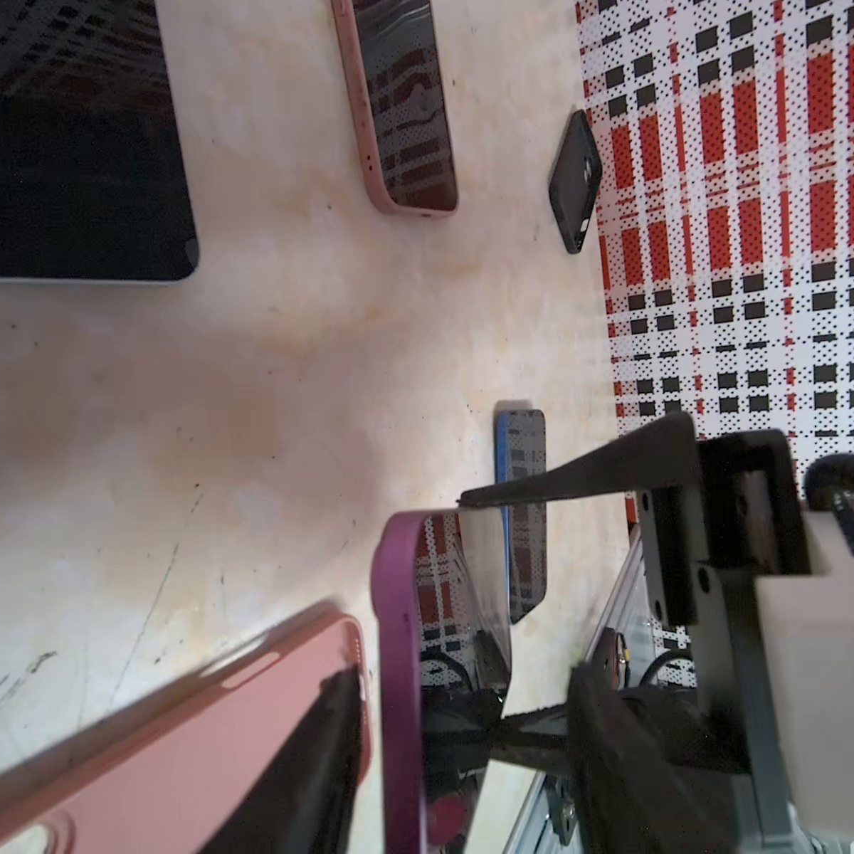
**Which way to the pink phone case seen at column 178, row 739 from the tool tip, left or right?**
left

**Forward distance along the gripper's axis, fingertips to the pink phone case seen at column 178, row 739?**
0.037m

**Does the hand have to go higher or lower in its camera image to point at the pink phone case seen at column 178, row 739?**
down

